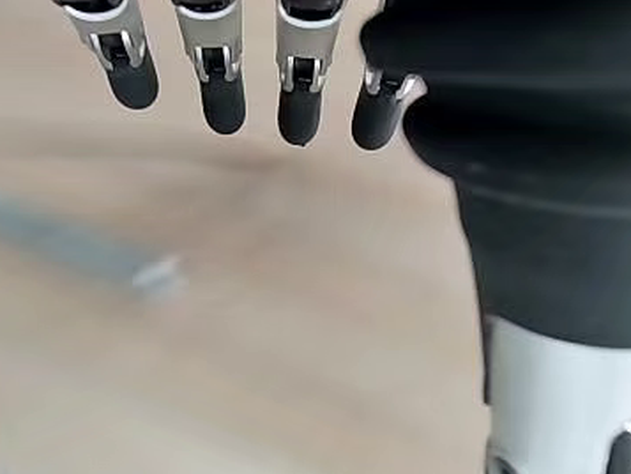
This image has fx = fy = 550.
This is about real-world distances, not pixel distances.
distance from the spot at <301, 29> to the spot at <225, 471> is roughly 12cm
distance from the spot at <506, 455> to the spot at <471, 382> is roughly 11cm
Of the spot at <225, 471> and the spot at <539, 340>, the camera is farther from the spot at <225, 471>.
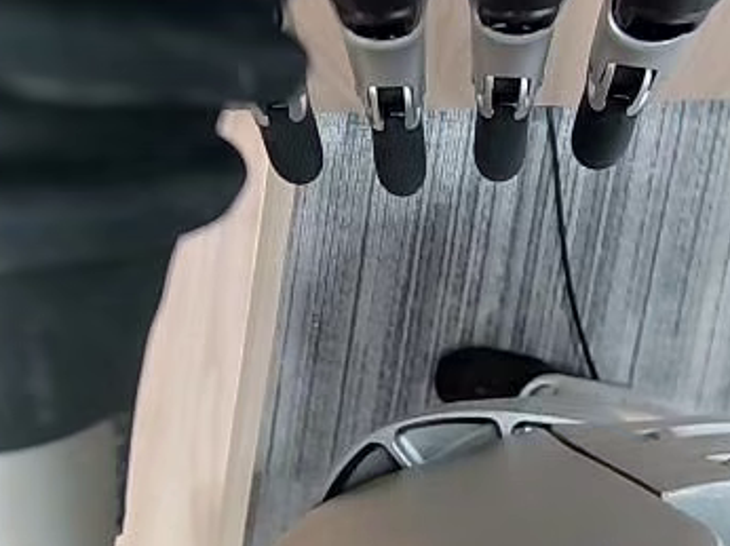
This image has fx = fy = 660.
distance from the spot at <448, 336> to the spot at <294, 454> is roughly 19cm
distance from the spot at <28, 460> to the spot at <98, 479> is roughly 1cm
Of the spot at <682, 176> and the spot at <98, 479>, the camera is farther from the spot at <682, 176>.
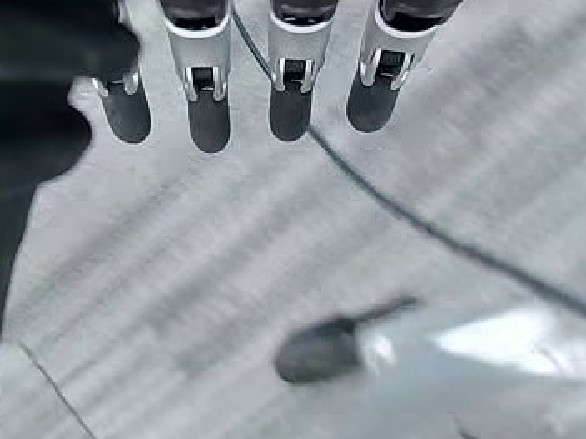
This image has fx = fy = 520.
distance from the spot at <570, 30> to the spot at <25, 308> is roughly 64cm
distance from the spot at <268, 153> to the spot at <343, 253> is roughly 13cm
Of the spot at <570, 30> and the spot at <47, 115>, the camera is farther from the spot at <570, 30>.
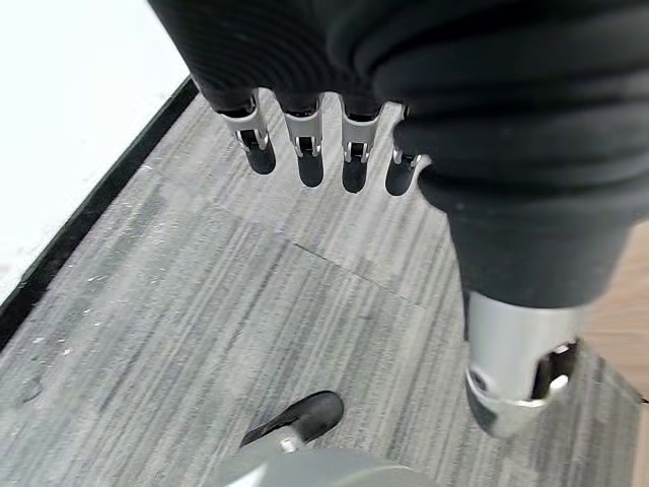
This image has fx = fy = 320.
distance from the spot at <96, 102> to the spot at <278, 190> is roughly 32cm
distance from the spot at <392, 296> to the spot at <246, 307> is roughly 29cm
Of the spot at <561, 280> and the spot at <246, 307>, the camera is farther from the spot at <246, 307>.
